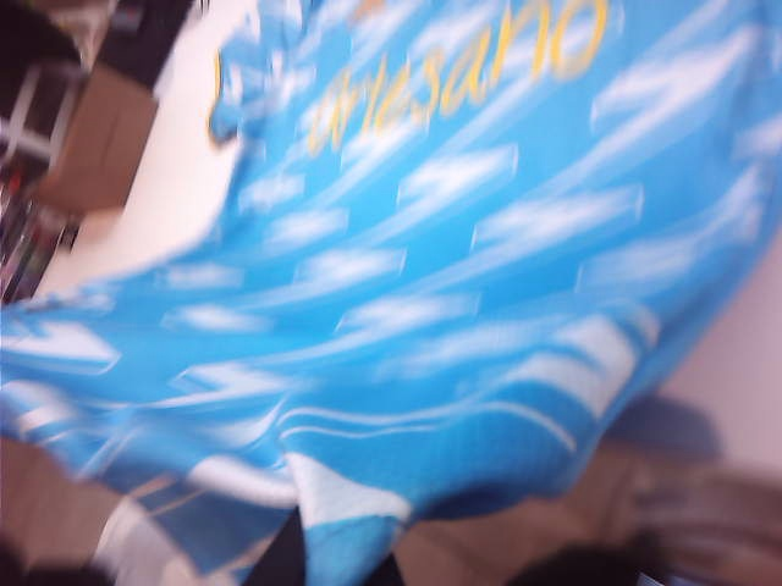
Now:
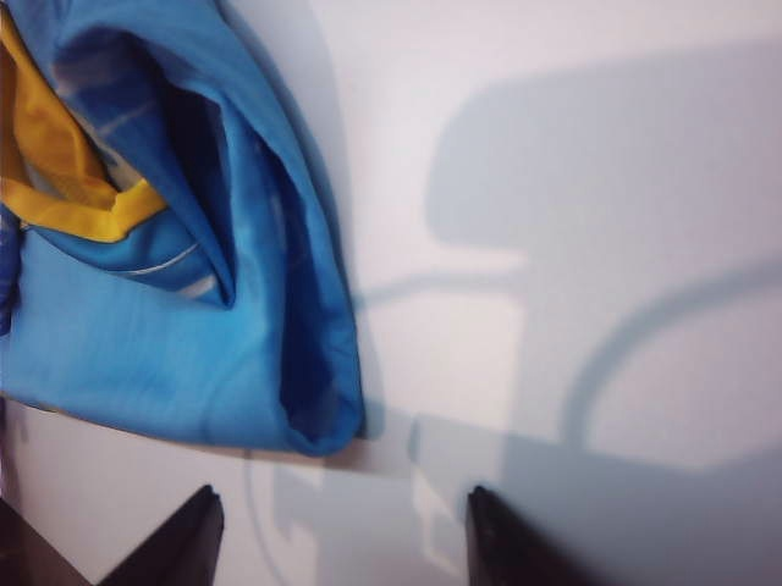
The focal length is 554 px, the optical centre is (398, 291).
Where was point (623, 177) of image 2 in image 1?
out of view
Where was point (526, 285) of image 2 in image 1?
out of view
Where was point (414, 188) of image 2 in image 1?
out of view
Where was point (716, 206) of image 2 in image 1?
out of view
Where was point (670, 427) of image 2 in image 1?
out of view
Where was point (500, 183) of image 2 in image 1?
out of view
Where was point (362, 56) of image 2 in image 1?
out of view
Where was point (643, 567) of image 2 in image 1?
out of view
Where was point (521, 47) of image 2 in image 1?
out of view
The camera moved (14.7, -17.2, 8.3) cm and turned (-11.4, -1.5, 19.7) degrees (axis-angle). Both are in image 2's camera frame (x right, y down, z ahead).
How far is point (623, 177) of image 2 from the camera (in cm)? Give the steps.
In image 1: out of view, so can't triangulate
Depth by eye ≈ 8.5 cm
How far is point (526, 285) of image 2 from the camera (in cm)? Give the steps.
In image 1: out of view, so can't triangulate
Depth by eye ≈ 9.8 cm
